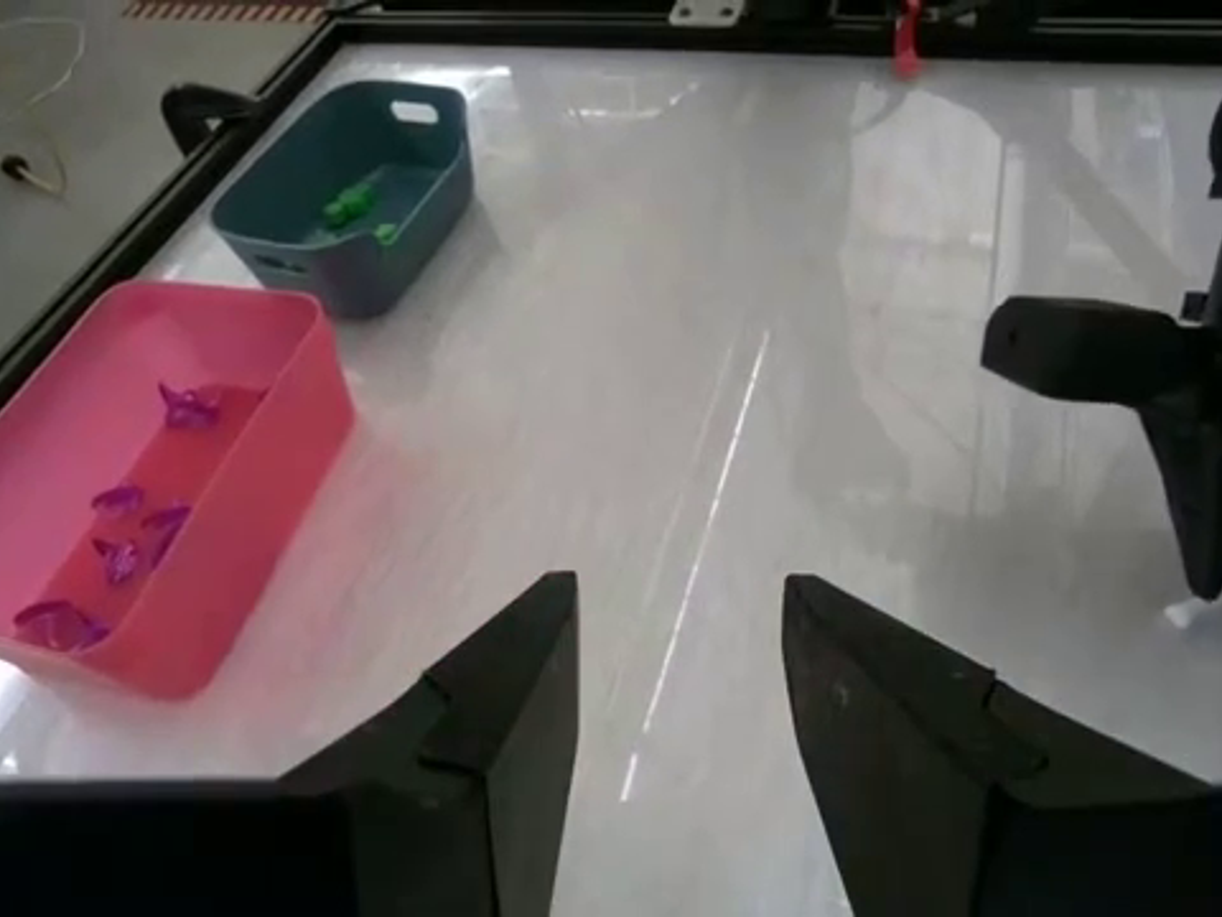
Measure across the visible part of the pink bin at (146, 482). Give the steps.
Actual size: about 13.8 cm
Edges: (8, 407), (276, 554)
Size in pixels = sqrt((276 - 8)^2 + (554 - 407)^2) = 306 px
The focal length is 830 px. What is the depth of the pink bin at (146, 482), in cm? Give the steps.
Depth = focal length * actual size / size in pixels = 830 * 13.8 / 306 = 37.4 cm
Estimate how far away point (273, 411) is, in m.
0.346
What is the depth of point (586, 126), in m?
0.552
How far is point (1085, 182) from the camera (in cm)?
45.5
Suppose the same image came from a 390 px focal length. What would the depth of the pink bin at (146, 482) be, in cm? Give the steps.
Depth = focal length * actual size / size in pixels = 390 * 13.8 / 306 = 17.6 cm
